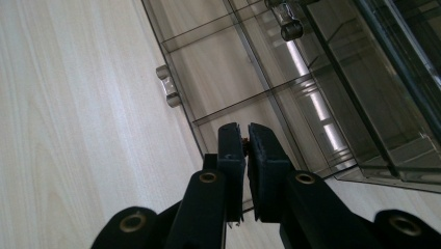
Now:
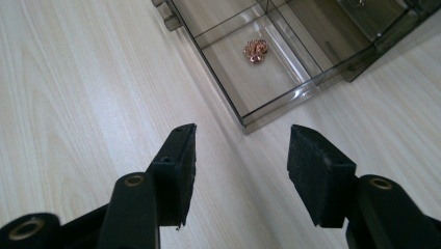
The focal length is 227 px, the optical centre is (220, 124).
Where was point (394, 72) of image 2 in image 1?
hidden
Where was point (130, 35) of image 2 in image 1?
[134, 99]
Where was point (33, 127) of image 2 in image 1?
[35, 181]
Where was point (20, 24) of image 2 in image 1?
[28, 72]
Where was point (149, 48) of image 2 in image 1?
[150, 115]
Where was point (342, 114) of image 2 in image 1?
hidden
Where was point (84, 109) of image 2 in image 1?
[84, 170]
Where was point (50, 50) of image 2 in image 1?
[55, 104]
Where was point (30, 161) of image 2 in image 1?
[30, 215]
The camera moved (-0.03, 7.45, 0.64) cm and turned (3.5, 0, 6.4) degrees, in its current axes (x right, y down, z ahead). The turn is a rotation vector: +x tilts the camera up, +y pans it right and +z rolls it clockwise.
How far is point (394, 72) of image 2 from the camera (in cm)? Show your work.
Same point in image 1: hidden, so can't triangulate
Estimated depth ≈ 17.0 cm
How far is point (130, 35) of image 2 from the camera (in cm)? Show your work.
Same point in image 1: (134, 99)
Lens distortion: small
Without the rotation = (134, 99) rotated by (-3.5, 0, -6.4) degrees = (133, 123)
Disparity in y = 123 − 35 = 88 px
Pixels from centre = 123 − 124 = -1 px
Depth = (focal length × move down − pixels from centre × move ahead) ÷ disparity = (227 × 7.45 − (-1) × 0.64) ÷ 88 = (1691.15 − (-0.64)) ÷ 88 = 1691.79 ÷ 88 = 19.2 cm
